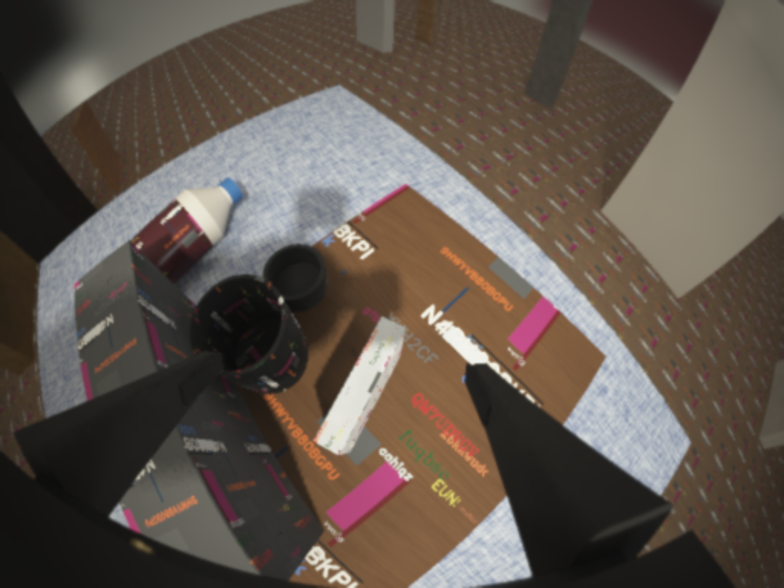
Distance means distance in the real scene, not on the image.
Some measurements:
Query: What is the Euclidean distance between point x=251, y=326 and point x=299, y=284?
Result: 5.9 cm
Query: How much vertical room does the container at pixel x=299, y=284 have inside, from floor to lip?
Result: 2.4 cm
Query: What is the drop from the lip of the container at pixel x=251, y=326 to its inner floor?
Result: 7.2 cm
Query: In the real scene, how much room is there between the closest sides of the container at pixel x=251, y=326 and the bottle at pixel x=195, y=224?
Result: 9.0 cm
